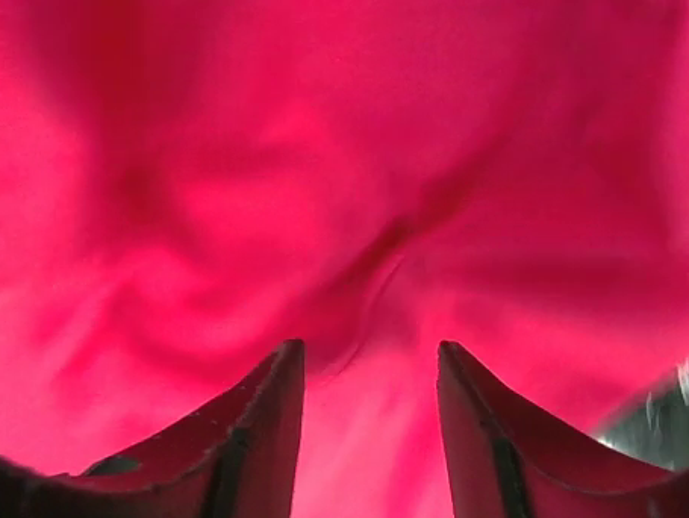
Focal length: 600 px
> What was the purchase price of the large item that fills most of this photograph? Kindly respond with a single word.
Unknown
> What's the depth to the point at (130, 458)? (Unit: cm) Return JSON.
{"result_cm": 8.0}
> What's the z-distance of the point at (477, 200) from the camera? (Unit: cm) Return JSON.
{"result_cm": 14.2}
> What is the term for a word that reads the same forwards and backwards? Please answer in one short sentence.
Such a word is called a palindrome.
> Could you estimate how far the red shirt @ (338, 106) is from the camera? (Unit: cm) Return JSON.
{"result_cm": 13.9}
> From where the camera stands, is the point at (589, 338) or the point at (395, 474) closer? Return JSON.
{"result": "point at (589, 338)"}
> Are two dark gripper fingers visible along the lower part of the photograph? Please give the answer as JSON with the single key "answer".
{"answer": "yes"}
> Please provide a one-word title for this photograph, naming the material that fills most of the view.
Fabric
